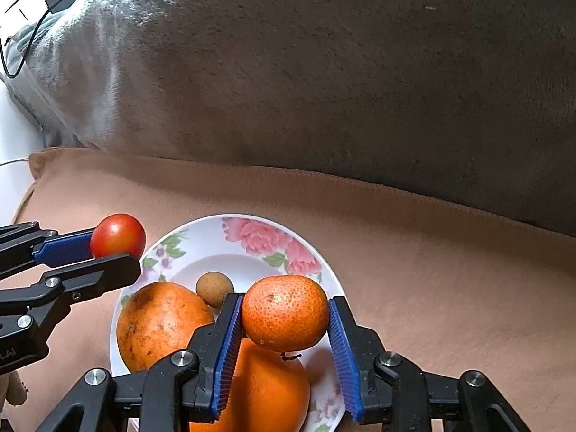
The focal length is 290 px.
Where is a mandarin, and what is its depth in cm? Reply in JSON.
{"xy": [285, 320], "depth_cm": 10.1}
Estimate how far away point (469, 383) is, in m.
0.060
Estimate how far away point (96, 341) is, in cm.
22.4
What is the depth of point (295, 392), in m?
0.119
